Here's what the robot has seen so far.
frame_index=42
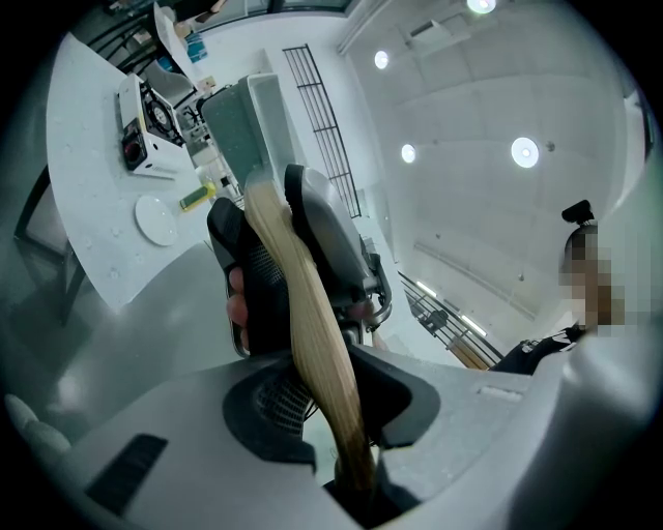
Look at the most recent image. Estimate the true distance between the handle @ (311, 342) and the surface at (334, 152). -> 5.06 meters
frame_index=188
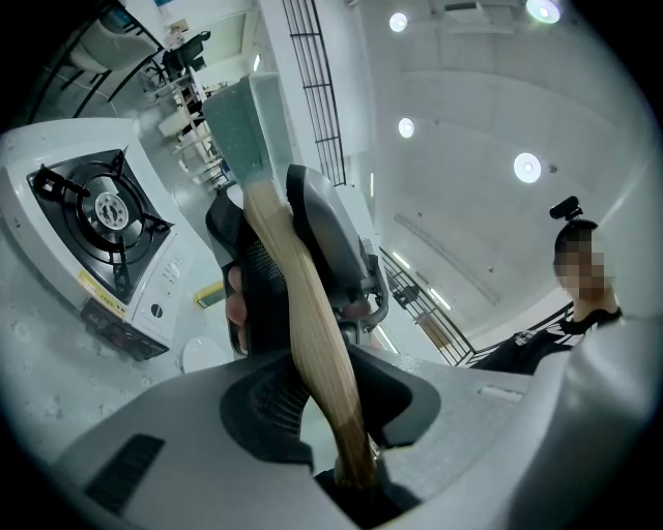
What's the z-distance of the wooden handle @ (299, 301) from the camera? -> 0.08 meters
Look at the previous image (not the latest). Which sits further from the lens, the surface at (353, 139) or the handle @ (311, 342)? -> the surface at (353, 139)
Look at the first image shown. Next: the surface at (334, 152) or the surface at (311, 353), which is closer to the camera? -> the surface at (311, 353)
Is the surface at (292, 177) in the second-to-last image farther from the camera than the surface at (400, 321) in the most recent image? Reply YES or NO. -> NO
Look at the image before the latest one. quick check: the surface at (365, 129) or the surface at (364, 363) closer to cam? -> the surface at (364, 363)
